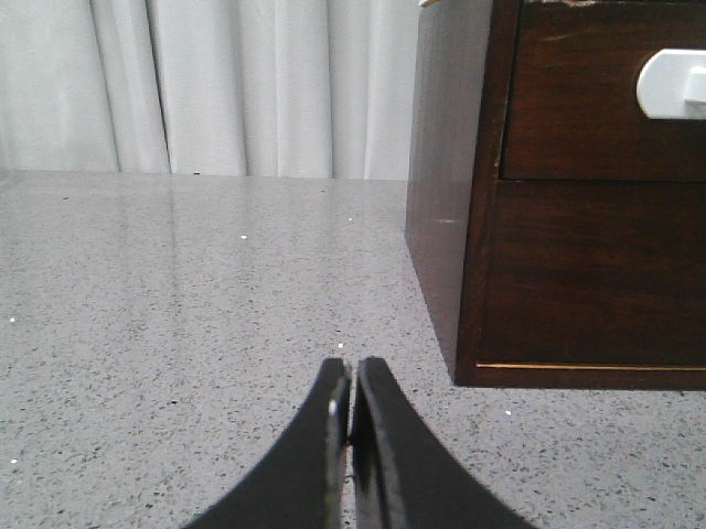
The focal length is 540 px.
Is the separation between the drawer @ x=577, y=121 and the tool tip below 28 centimetres? (Y/N)
Y.
